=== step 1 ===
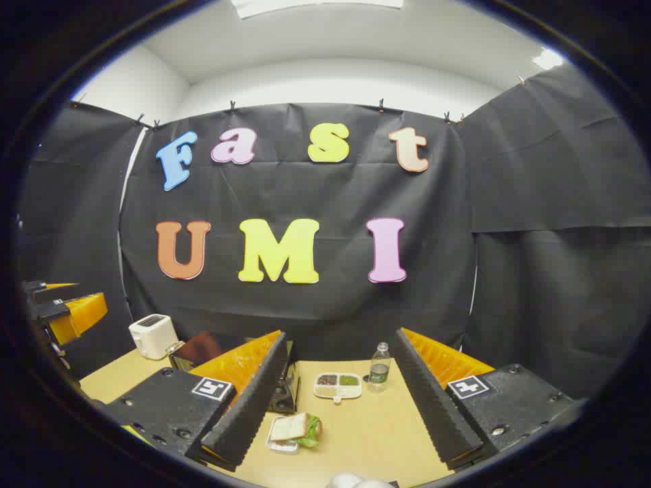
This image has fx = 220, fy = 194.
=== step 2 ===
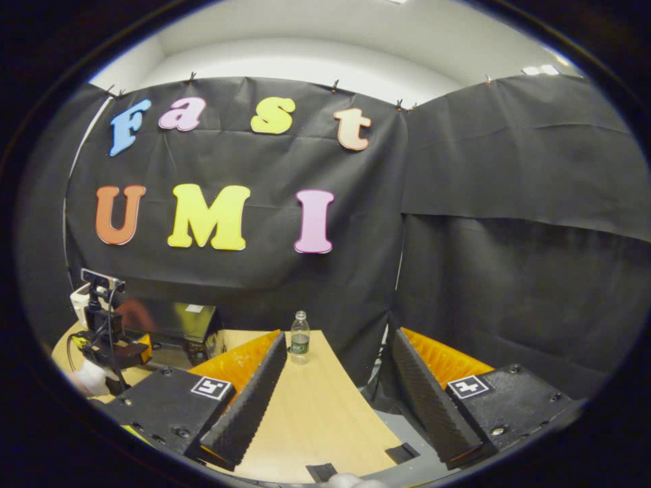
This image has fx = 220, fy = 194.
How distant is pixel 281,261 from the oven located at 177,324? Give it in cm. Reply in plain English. The straight-line distance between the oven located at 177,324 and pixel 281,261 is 51.1 centimetres.
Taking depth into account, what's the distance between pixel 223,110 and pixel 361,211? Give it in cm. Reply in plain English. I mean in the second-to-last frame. The vector from pixel 223,110 to pixel 361,211 has a length of 107.1 centimetres.
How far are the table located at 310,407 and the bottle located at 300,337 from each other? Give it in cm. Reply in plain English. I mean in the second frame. Measured point to point, the table located at 310,407 and the bottle located at 300,337 are 25.2 centimetres apart.
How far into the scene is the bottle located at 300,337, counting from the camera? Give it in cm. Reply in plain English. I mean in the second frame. The depth of the bottle located at 300,337 is 60.7 centimetres.
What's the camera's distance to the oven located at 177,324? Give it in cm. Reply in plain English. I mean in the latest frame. The scene depth at the oven located at 177,324 is 44.8 centimetres.
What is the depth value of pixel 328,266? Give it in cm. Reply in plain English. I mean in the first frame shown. In camera coordinates, pixel 328,266 has a depth of 88.8 centimetres.
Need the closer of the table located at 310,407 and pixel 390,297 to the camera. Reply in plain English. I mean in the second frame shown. For the table located at 310,407 versus pixel 390,297, closer to the camera is the table located at 310,407.
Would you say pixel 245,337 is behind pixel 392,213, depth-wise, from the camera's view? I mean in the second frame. no
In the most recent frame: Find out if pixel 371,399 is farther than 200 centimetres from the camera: no
